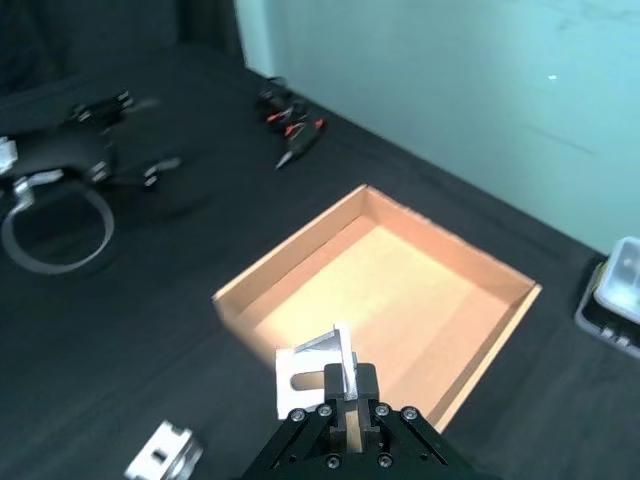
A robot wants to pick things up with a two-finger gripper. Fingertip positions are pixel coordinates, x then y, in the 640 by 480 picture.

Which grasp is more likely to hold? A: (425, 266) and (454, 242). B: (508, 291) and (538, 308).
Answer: A

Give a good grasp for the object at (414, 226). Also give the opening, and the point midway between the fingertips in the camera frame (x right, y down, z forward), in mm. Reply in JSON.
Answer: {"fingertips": [[455, 366], [488, 389]], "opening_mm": 29, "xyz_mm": [123, 111, 317]}

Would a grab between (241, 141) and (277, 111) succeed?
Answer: No

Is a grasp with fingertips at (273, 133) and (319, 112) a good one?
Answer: Yes

